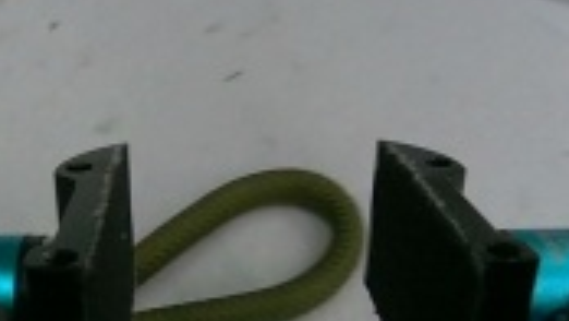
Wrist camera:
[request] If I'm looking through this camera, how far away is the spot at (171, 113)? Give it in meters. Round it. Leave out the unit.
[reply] 0.16
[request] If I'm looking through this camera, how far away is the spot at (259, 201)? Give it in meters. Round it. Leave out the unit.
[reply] 0.15
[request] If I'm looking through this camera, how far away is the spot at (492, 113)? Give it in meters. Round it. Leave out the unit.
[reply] 0.17
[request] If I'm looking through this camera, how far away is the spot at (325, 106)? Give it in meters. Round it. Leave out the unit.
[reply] 0.17
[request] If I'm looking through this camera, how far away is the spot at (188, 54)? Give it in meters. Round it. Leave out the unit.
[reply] 0.17
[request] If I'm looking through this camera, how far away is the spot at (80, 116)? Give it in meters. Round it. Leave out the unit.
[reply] 0.15
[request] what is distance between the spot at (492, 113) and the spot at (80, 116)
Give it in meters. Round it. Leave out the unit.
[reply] 0.09
